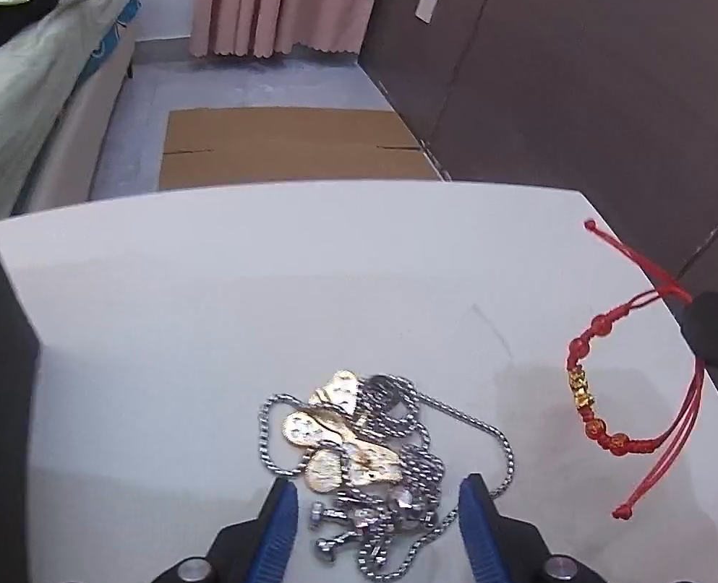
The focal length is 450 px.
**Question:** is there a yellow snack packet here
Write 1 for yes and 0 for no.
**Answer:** 0

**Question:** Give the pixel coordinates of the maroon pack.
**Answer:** This image doesn't seem to have a maroon pack in it.

